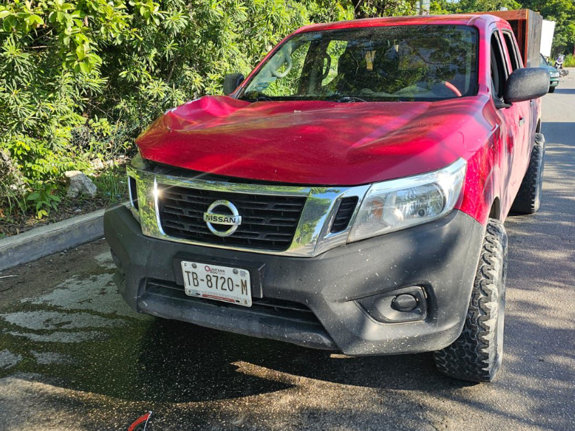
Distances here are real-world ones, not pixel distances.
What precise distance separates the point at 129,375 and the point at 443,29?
9.19 feet

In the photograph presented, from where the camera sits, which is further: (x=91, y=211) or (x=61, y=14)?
(x=91, y=211)

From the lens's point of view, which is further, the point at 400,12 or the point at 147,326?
the point at 400,12

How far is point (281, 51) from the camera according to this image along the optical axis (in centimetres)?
407

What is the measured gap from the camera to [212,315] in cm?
243

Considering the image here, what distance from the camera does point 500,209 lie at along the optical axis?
2.99 meters

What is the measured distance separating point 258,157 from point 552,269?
2.80 metres

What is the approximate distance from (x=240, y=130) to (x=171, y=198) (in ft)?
1.53

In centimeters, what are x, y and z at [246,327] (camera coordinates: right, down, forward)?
(-17, 47, 235)

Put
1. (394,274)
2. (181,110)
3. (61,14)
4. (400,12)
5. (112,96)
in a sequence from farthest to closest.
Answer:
(400,12) → (112,96) → (61,14) → (181,110) → (394,274)

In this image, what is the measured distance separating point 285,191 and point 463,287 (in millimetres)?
814

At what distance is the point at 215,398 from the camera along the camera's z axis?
2.65 meters

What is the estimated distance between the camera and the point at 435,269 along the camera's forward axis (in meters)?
2.18

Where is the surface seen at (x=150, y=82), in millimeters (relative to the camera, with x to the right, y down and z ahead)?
(-1506, -1466, 6325)

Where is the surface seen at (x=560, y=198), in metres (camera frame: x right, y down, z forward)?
(3.01, -0.19, 6.10)

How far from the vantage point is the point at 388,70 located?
351 cm

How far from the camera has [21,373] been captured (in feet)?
9.55

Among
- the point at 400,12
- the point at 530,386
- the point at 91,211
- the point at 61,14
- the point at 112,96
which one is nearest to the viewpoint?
the point at 530,386

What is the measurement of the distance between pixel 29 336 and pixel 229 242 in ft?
5.44

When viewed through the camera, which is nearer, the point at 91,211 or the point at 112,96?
the point at 91,211

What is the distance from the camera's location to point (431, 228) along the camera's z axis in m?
2.19

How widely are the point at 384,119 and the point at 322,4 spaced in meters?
8.60

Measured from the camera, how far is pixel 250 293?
7.55 feet
